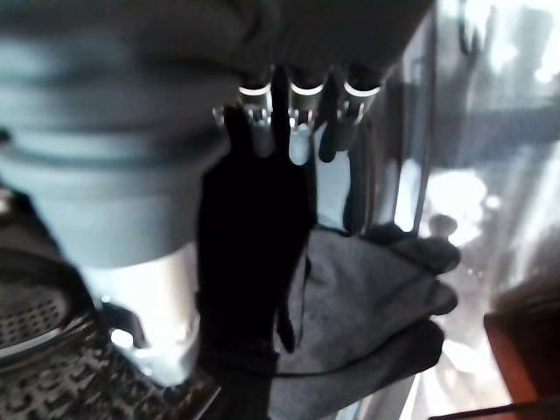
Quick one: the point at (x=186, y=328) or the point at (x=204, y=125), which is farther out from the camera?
I'd go with the point at (x=186, y=328).
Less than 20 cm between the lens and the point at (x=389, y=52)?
Yep
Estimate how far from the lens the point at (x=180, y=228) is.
About 7.3 cm.
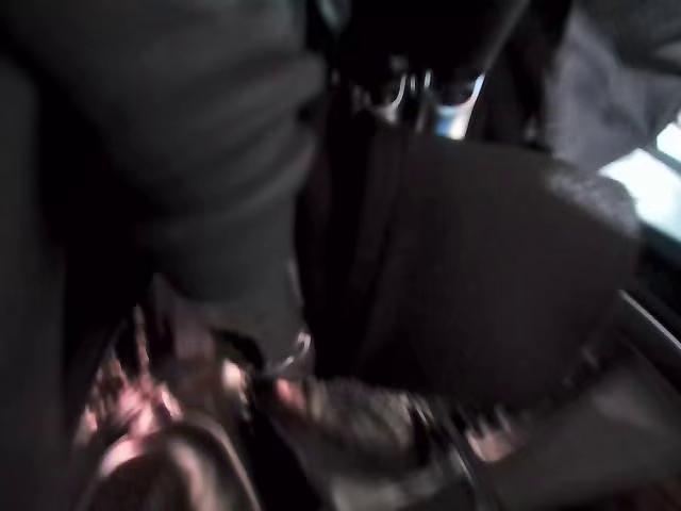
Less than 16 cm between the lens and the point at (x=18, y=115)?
Yep
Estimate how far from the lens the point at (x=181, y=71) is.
About 6.8 cm.
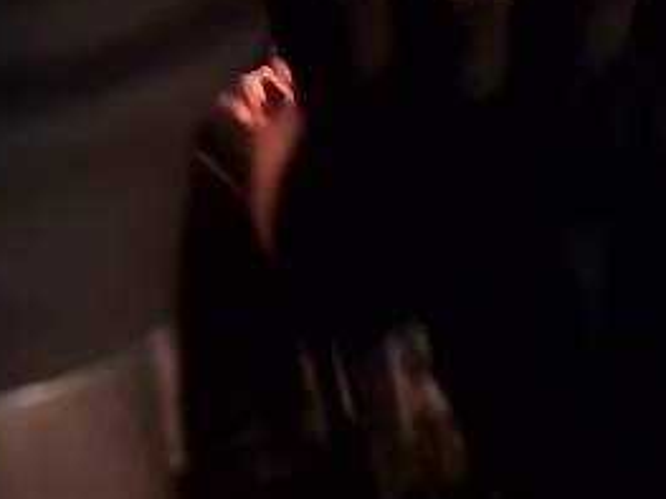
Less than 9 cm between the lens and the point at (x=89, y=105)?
Yep
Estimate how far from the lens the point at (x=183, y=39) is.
About 6.6 cm.
